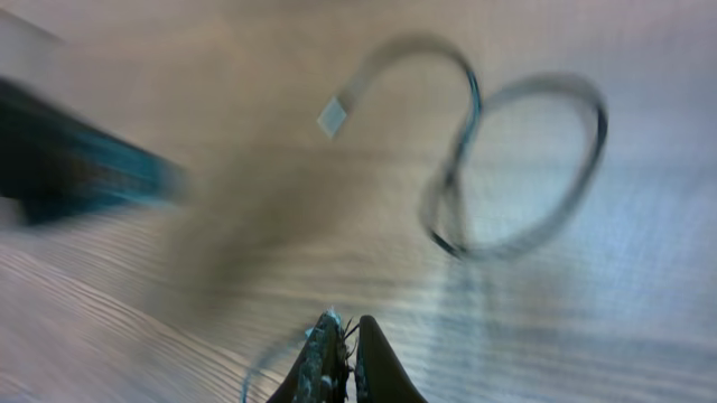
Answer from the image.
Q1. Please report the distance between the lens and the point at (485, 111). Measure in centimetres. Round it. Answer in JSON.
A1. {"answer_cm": 28}

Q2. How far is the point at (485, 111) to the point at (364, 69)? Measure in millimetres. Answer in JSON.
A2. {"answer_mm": 122}

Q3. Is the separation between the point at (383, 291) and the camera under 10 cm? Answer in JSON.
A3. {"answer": false}

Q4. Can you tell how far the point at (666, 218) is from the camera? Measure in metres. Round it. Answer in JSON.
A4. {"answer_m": 0.22}

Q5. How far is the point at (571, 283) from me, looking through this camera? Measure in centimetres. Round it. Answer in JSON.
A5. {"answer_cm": 23}

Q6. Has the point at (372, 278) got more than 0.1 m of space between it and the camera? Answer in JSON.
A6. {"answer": true}

